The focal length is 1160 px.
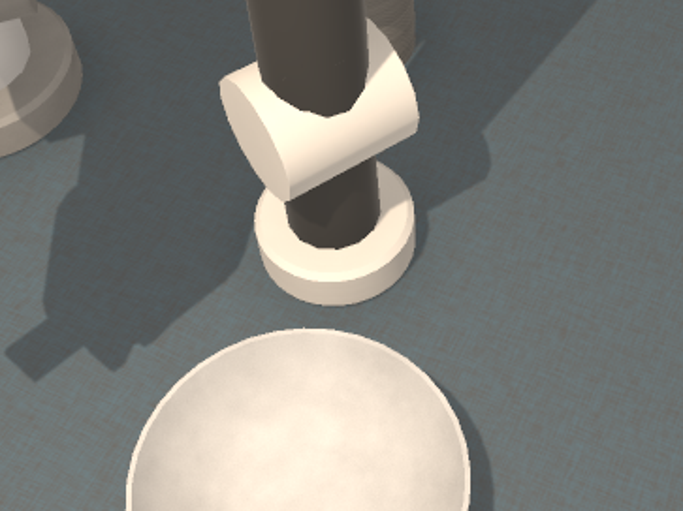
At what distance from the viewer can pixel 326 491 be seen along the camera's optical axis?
0.653 metres

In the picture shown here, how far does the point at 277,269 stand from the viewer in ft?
2.345

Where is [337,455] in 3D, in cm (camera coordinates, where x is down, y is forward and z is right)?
(11.4, 66.5, -0.2)

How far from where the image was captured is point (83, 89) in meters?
0.850

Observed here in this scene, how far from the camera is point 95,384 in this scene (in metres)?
0.709

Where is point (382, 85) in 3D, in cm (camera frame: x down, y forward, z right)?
(-9.1, 61.6, 2.2)

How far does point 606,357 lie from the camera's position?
69.0cm

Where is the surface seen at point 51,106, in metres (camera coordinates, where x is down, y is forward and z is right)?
(-0.104, 0.812, -0.202)

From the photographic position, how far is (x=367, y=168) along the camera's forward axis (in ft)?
2.179

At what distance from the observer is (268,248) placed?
0.714 m

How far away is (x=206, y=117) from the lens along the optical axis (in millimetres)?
825

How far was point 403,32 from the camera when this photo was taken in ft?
2.667
